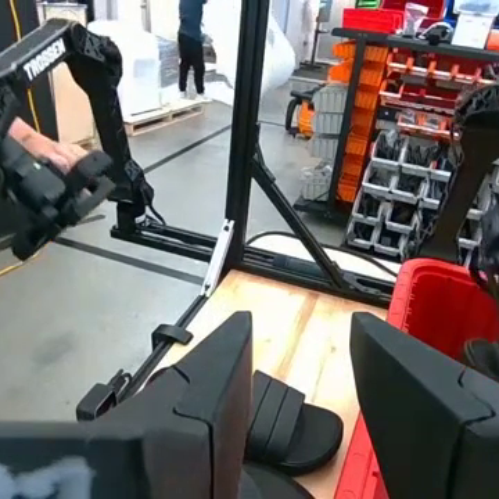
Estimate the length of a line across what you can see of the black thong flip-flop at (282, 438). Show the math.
Real size ~ 9.2 cm
Opposite edges: (269, 464), (303, 397)
Size in the image = sqrt((303 - 269)**2 + (464 - 397)**2) = 75 px
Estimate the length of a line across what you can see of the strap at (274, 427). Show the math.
Real size ~ 9.8 cm
Opposite edges: (272, 460), (279, 381)
Size in the image = sqrt((279 - 272)**2 + (460 - 381)**2) = 79 px
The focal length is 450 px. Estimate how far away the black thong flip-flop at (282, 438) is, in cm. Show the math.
Distance = focal length * real size / size in the image = 450 * 9.2 / 75 = 55.2 cm
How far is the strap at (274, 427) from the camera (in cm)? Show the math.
Distance = focal length * real size / size in the image = 450 * 9.8 / 79 = 55.8 cm
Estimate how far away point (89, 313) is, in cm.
187.4
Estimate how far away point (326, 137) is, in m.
2.657
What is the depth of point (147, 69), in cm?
388.9
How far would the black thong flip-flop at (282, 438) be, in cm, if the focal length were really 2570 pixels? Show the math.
Distance = focal length * real size / size in the image = 2570 * 9.2 / 75 = 315.3 cm
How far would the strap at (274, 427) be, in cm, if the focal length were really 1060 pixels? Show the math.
Distance = focal length * real size / size in the image = 1060 * 9.8 / 79 = 131.5 cm
